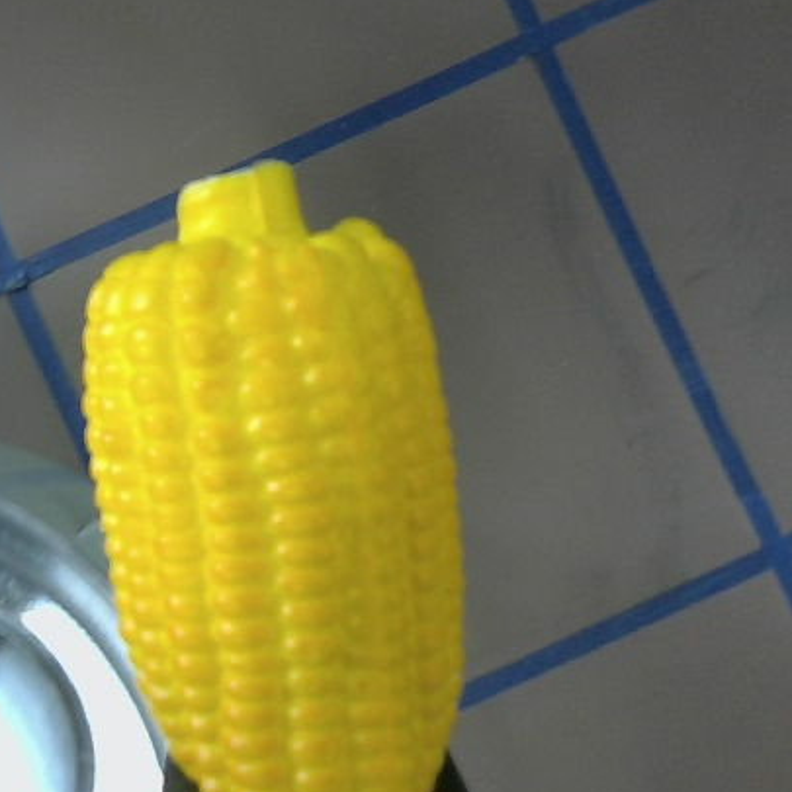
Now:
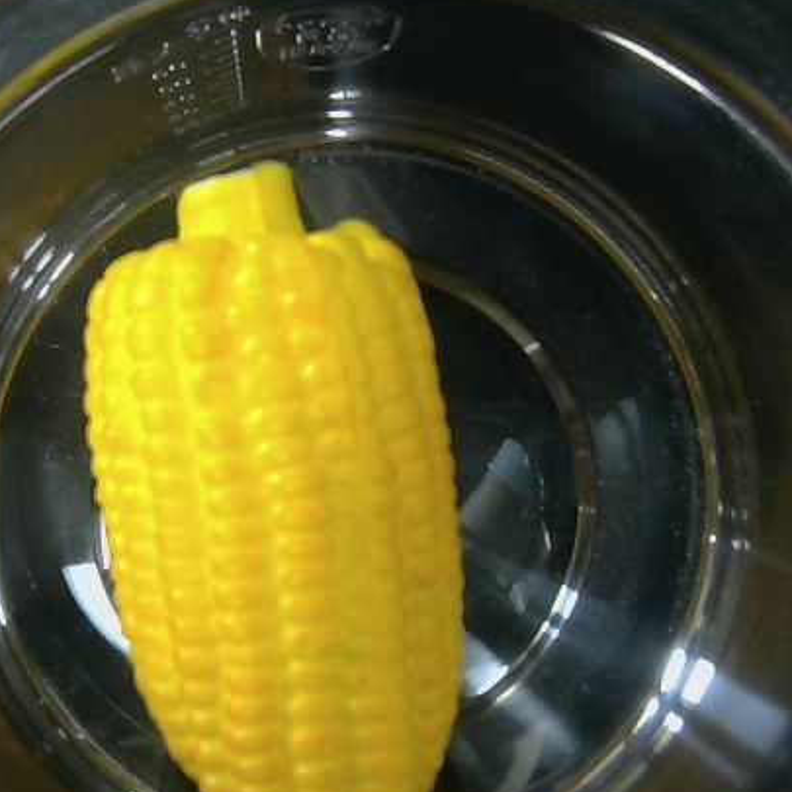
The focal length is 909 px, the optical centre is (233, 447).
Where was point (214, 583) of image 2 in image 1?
moved
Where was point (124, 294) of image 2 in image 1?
moved
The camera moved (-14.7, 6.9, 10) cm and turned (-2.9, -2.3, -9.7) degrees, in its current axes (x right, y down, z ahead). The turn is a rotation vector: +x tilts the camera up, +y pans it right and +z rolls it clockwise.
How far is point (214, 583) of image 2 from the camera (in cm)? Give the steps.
Same point in image 1: it moved, so can't triangulate
Estimated depth ~ 12.0 cm
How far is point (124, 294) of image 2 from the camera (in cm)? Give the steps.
Same point in image 1: it moved, so can't triangulate
Estimated depth ~ 12.4 cm
